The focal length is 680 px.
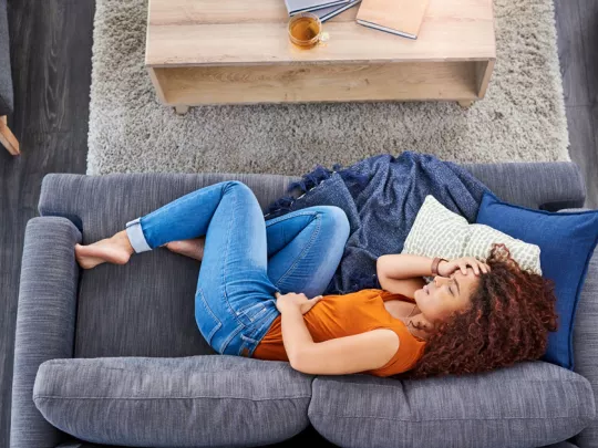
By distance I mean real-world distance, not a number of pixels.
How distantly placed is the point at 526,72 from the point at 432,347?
1502 mm

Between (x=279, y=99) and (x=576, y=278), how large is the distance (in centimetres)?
131

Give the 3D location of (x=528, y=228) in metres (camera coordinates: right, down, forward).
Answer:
(0.63, 0.01, 1.84)

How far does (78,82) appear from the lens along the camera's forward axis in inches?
110

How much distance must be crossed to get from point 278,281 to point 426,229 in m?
0.46

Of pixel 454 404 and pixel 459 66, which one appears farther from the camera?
pixel 459 66

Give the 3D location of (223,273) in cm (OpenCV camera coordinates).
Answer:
(-21, 14, 191)

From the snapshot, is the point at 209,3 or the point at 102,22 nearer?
the point at 209,3

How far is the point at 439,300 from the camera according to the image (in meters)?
1.68

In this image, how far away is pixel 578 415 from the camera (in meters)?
1.58

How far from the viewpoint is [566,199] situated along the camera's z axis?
6.67 feet

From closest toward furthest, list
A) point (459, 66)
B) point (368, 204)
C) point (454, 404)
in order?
1. point (454, 404)
2. point (368, 204)
3. point (459, 66)

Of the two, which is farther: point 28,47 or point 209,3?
point 28,47

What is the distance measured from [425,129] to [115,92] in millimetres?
1246

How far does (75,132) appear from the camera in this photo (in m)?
2.72

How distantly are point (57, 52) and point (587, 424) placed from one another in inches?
94.8

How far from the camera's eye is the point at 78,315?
2015mm

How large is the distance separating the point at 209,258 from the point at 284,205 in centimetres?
30

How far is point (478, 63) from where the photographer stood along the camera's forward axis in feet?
8.21

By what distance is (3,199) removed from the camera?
263cm

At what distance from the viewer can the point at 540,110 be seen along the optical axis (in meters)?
2.66

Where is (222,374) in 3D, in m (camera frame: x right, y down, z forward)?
(-0.19, 0.37, 1.66)

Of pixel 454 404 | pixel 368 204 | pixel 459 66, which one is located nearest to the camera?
pixel 454 404
